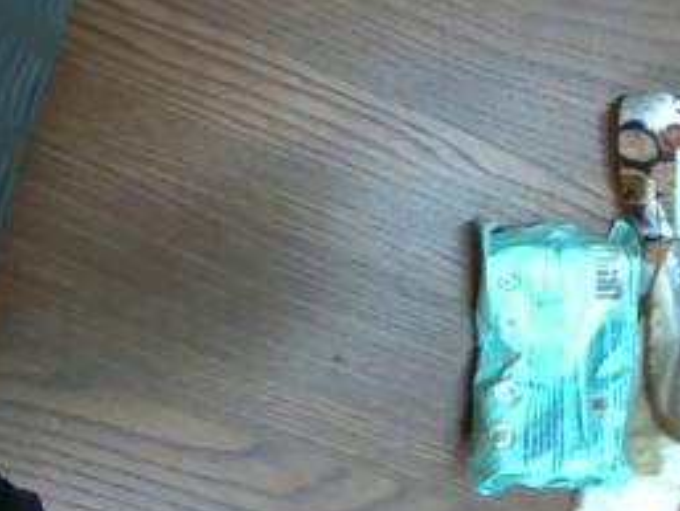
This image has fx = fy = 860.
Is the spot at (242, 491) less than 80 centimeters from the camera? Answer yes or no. Yes.
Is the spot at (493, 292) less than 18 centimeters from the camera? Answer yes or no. No.
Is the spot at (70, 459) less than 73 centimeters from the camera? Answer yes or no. Yes.
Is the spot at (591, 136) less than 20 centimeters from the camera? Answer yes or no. No.
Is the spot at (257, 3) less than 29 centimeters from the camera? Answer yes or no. No.
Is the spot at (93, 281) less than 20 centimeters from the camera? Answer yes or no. No.
